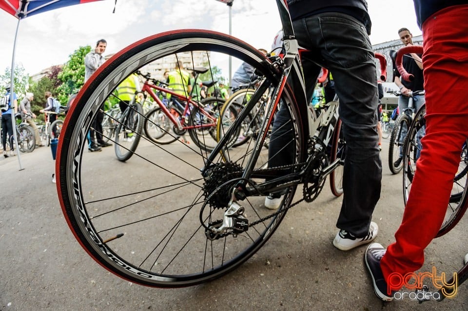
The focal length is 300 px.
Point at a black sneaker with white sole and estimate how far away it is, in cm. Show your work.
Position in the image: (377, 271)
Endpoints: (371, 244), (384, 301)
Apparent size = √((384 − 371)² + (301 − 244)²) = 58 px
Real size ≈ 23.4 cm
Depth = focal length × real size / apparent size = 300 × 23.4 / 58 = 121.0 cm
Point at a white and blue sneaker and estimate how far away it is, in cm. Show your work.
Position in the image: (353, 241)
Endpoints: (333, 244), (378, 231)
Apparent size = √((378 − 333)² + (244 − 231)²) = 47 px
Real size ≈ 22.0 cm
Depth = focal length × real size / apparent size = 300 × 22.0 / 47 = 140.4 cm
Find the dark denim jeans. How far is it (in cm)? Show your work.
Position in the image: (354, 108)
Endpoints: (329, 12), (362, 235)
Apparent size = √((362 − 329)² + (235 − 12)²) = 225 px
Real size ≈ 97.2 cm
Depth = focal length × real size / apparent size = 300 × 97.2 / 225 = 129.6 cm
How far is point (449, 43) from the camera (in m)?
0.970
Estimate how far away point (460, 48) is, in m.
0.955
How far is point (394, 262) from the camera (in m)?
1.091
